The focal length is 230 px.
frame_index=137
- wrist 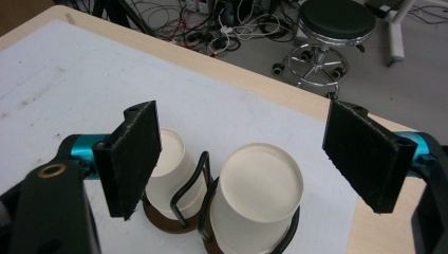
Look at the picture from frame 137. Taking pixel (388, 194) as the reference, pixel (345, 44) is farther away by 86.7 cm.
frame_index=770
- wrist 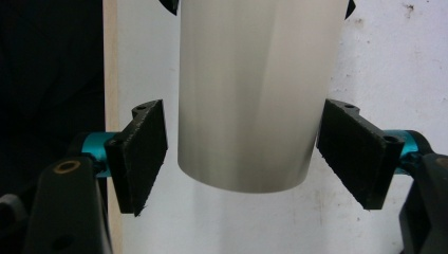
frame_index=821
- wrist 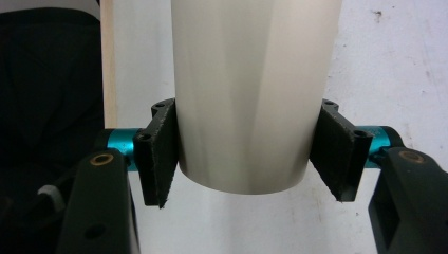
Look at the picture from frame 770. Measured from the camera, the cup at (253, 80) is 7.6 cm away.
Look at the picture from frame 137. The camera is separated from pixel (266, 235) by 15.0 cm.
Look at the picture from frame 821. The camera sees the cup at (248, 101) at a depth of 7.8 cm.
